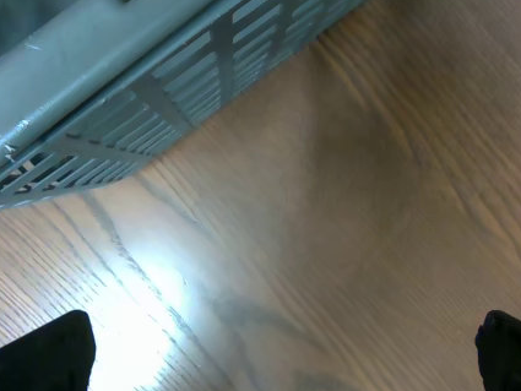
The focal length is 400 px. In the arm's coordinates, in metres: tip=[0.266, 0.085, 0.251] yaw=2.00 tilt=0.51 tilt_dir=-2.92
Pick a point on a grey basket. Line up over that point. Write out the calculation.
Grey basket: pixel (68, 113)
Going straight down, the gripper lands at: (248, 245)
Gap right in the image ≈ -0.061 m
Gap up in the image ≈ 0.059 m
Image right, in the arm's axes = (cos(yaw), sin(yaw)) = (cos(2.00), sin(2.00)) = (-0.416, 0.909)
Image up, in the arm's axes = (-sin(yaw), cos(yaw)) = (-0.909, -0.416)
Move = gap right * image right + gap up * image up = -0.061 * (-0.416, 0.909) + 0.059 * (-0.909, -0.416) = (-0.028, -0.080) m
Target = tip + move = (0.266, 0.085) + (-0.028, -0.080) = (0.238, 0.005) m
Distance to move = sqrt((-0.028)^2 + (-0.080)^2) = 0.085 m
Lined up to begin with (within 0.02 m)? 0.085 >= 0.02, so no
